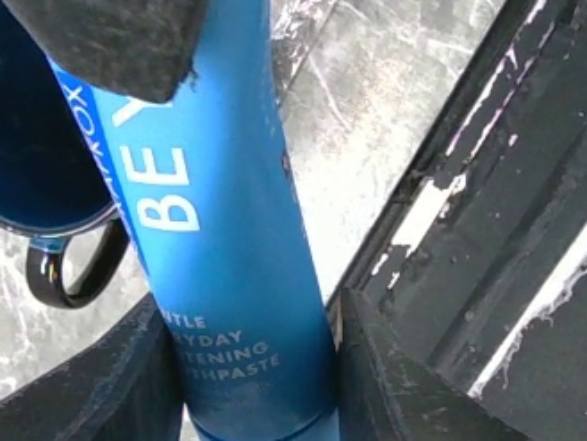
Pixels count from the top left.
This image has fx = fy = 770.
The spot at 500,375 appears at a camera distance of 31.6 cm.
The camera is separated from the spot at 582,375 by 30.6 cm.
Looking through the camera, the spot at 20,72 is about 30.1 cm away.
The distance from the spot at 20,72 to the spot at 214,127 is 23.1 cm.
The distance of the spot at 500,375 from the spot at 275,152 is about 23.9 cm.
